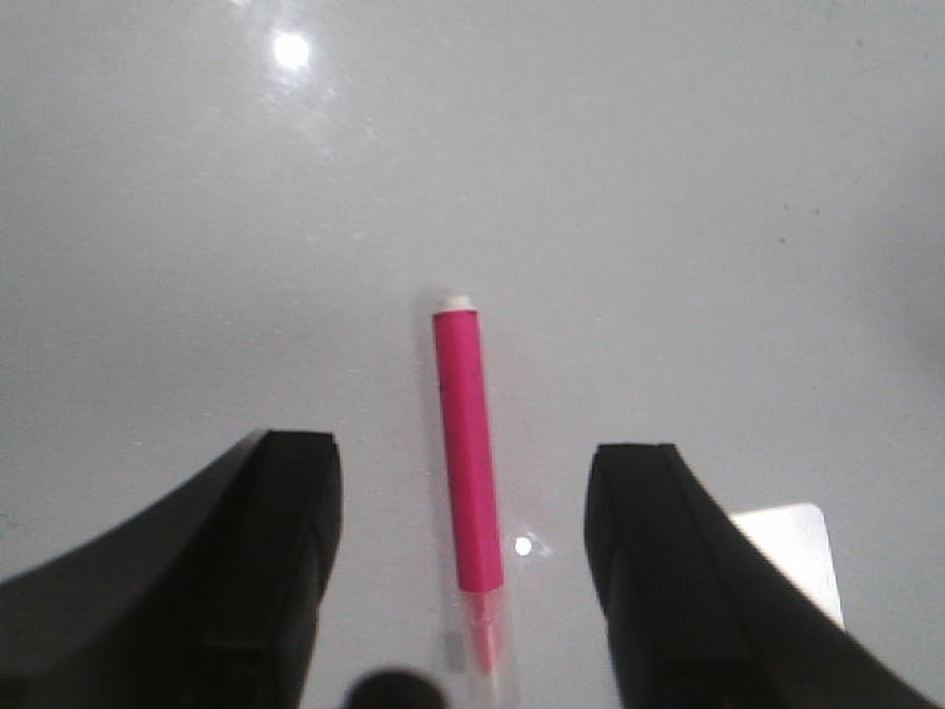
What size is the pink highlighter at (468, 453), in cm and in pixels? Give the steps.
True size: about 12.3 cm
Endpoints: (453, 297), (490, 674)
Size in the image = sqrt((490 - 453)^2 + (674 - 297)^2) = 379 px
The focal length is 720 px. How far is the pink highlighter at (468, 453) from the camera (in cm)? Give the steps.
Distance = focal length * true size / size in the image = 720 * 12.3 / 379 = 23.4 cm
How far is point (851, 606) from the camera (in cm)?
25.4
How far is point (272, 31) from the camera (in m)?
0.265
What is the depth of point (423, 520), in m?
0.250
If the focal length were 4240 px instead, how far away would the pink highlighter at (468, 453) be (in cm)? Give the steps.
Distance = focal length * true size / size in the image = 4240 * 12.3 / 379 = 137.6 cm
